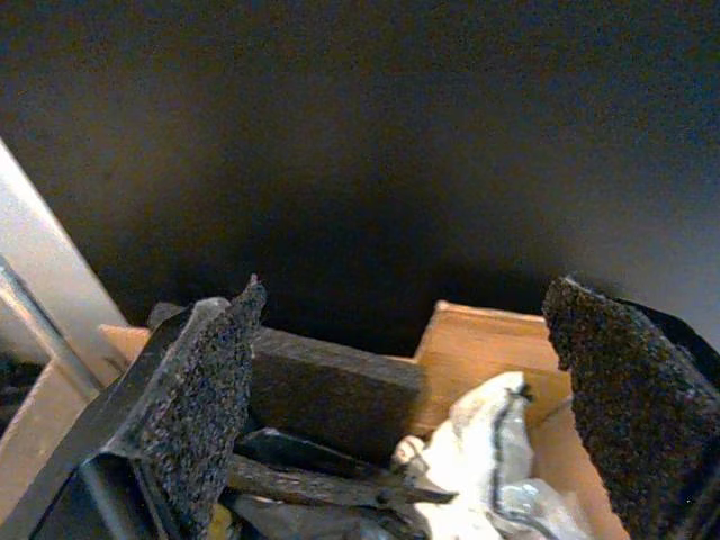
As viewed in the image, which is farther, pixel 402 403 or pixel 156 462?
pixel 402 403

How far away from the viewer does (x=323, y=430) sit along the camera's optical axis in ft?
1.913

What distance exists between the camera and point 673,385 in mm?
68

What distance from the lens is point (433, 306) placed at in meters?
0.425

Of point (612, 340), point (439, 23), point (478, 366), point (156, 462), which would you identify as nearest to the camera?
point (156, 462)

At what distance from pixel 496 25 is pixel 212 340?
23.6cm

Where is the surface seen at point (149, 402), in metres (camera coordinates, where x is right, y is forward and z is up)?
(-0.030, 0.066, -0.020)

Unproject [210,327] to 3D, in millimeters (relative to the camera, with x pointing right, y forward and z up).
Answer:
(-26, 80, -11)

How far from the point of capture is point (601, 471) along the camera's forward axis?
0.087 m

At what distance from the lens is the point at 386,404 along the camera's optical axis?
1.668 ft

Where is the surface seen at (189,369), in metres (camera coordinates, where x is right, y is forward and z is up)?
(-0.026, 0.072, -0.016)

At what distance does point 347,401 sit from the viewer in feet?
1.697

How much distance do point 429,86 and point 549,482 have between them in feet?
1.388

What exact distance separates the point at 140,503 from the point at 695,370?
8.3 centimetres

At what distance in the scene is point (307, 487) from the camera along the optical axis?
1.337ft

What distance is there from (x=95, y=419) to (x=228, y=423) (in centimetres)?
2.8

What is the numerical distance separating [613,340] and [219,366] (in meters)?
0.072

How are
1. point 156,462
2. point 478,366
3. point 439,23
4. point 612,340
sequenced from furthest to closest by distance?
point 478,366 > point 439,23 > point 612,340 > point 156,462

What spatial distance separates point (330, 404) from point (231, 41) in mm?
391

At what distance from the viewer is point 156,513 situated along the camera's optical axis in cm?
6.6

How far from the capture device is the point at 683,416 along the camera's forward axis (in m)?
0.066

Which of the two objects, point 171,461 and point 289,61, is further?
point 289,61

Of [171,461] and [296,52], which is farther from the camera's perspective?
[296,52]
